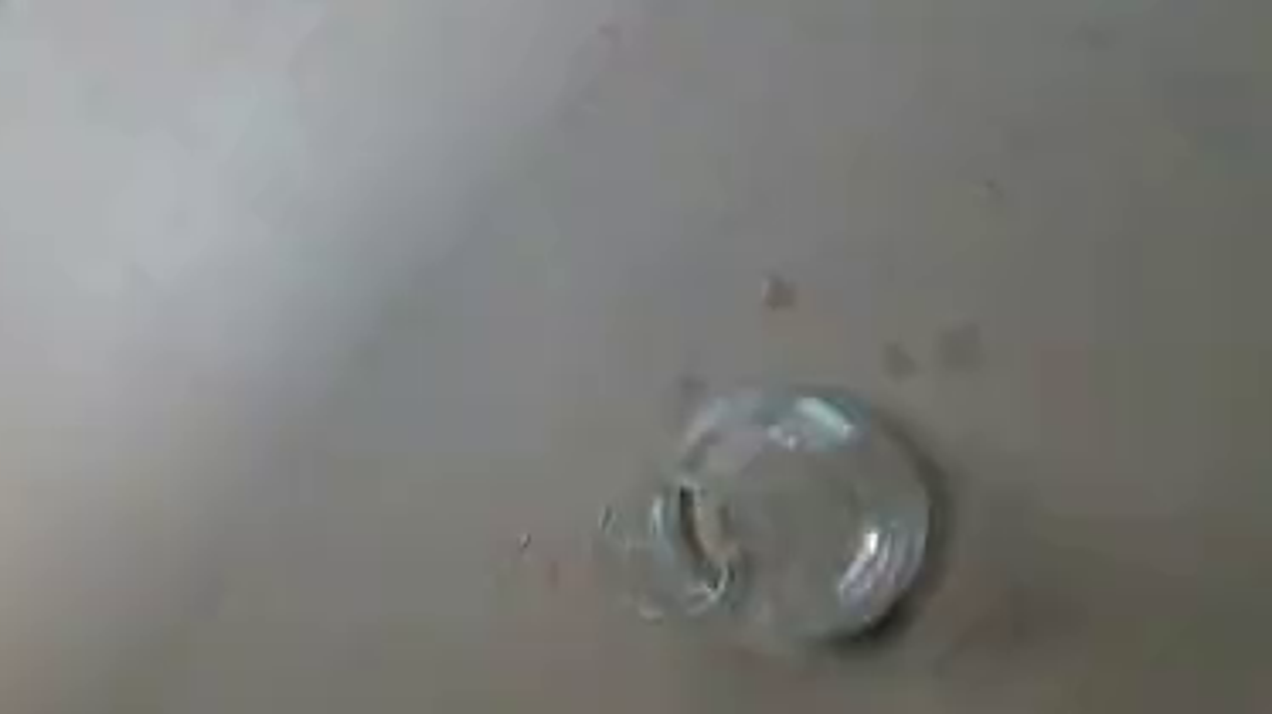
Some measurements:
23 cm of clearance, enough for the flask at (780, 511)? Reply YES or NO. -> YES
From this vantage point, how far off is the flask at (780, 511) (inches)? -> 17.5 in
